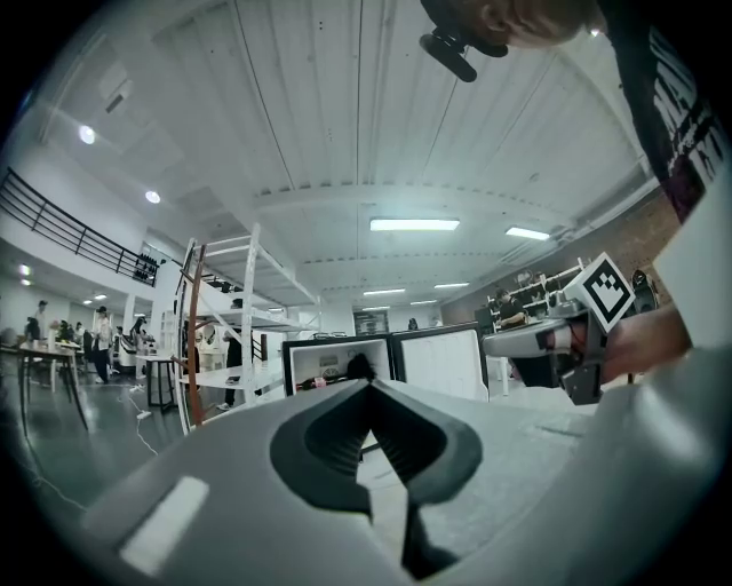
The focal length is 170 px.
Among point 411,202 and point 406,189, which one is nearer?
point 406,189

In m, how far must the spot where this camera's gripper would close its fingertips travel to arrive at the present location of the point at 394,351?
0.584

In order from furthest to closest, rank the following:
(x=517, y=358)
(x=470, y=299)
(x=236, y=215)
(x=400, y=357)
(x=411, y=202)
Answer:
(x=470, y=299) > (x=411, y=202) > (x=236, y=215) > (x=400, y=357) > (x=517, y=358)

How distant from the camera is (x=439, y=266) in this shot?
4.236 m

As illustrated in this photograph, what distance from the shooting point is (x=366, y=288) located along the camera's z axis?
5.190 m

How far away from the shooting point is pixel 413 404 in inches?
2.72

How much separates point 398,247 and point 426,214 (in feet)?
3.387

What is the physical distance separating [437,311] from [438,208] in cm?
360.6

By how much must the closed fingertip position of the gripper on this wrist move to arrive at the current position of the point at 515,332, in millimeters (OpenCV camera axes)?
(165, -9, 50)

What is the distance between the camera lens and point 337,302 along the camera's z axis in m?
5.123

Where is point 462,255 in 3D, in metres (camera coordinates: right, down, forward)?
(2.312, -0.919, 3.753)

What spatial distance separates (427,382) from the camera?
0.622 m

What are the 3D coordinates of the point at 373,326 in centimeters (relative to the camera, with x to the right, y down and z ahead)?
(21.6, 94.0, 488.6)

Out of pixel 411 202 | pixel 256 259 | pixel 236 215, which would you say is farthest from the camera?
pixel 411 202

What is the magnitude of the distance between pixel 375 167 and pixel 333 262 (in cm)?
234.8

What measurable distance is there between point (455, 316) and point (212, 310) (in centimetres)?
557.8

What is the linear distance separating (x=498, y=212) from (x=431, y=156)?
5.542ft

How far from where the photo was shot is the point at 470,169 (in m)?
1.552

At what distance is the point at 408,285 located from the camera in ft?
16.815

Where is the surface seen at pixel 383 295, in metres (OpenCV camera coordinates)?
(0.532, 0.051, 5.108)

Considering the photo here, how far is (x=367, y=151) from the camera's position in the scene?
1.384 metres

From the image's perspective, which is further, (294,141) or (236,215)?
(236,215)

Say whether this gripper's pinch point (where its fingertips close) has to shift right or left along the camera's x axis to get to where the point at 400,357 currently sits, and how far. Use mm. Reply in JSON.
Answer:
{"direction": "right", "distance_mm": 129}

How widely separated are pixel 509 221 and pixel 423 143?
2342 mm

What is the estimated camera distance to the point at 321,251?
127.20 inches

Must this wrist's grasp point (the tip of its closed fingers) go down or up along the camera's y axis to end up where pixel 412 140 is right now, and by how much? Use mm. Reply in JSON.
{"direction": "up", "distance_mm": 1493}

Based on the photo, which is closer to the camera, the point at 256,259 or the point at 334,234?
the point at 256,259
